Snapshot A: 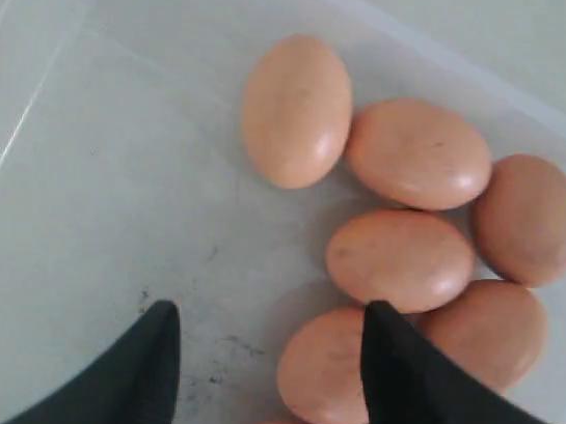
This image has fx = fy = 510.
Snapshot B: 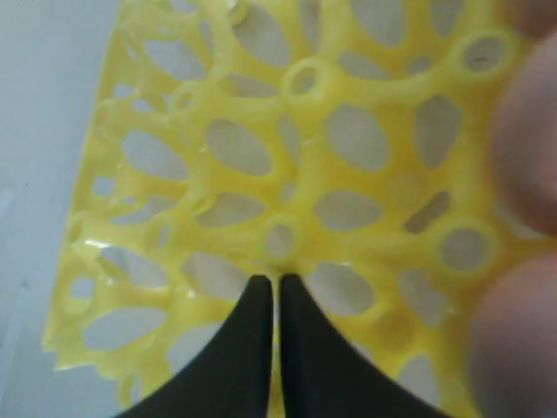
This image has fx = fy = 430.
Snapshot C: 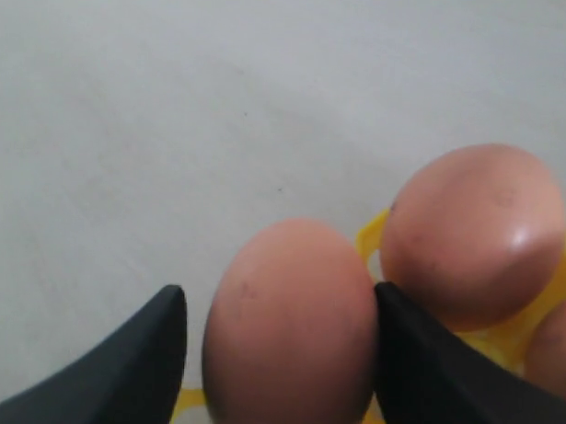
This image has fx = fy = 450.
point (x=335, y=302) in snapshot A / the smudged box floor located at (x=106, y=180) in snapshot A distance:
4 inches.
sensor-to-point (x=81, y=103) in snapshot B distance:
11 inches.
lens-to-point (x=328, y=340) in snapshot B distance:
3 inches.
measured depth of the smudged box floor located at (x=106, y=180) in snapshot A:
8 inches.
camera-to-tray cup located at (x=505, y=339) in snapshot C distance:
5 inches.
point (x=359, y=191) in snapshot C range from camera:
8 inches.
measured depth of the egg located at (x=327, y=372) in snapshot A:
8 inches.
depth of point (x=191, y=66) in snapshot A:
9 inches.
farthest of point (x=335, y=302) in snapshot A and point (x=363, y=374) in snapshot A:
Point (x=335, y=302) in snapshot A.
